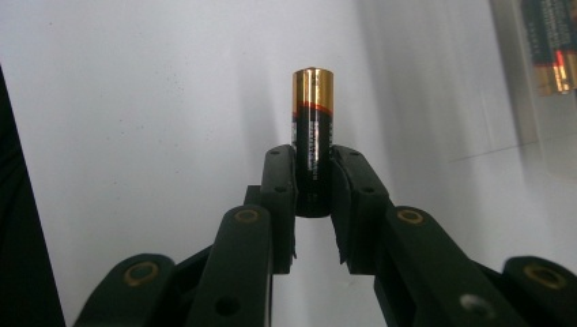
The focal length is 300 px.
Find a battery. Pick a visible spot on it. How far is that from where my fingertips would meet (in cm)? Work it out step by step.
Where the fingertips would meet: at (311, 180), depth ≈ 11.2 cm
Battery: at (310, 78), depth ≈ 9.2 cm
Forward = object depth − fingertip depth = 9.2 − 11.2 = -2.0 cm
Right of the fingertips ≈ -0.2 cm
Down from the fingertips ≈ -3.3 cm
Distance = √(forward² + right² + down²) = √((-2.0)² + (-0.2)² + (-3.3)²) = 3.9 cm
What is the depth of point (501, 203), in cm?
15.2
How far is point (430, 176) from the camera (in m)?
0.152
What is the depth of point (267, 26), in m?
0.149
